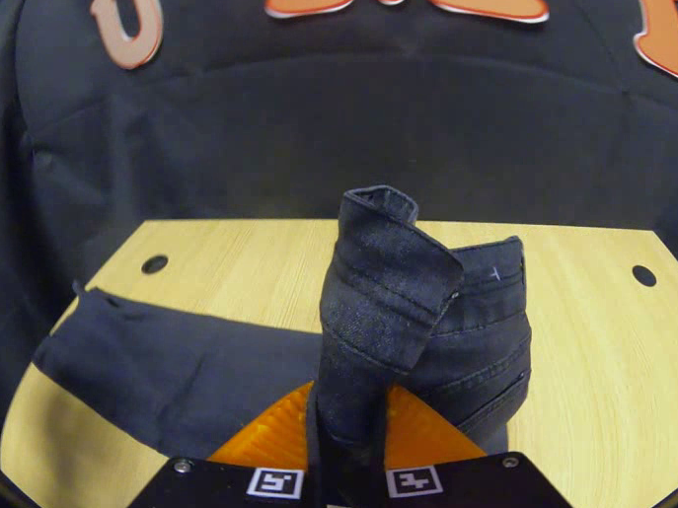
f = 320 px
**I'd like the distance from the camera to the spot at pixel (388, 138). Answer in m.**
0.444 m.

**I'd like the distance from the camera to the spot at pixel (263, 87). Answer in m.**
0.403 m.

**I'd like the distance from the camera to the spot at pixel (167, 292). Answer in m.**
0.342 m.

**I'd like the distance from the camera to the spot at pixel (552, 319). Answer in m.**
0.263 m.

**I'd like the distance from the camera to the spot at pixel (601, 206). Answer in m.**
0.442 m.

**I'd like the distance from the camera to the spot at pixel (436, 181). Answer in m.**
0.482 m.

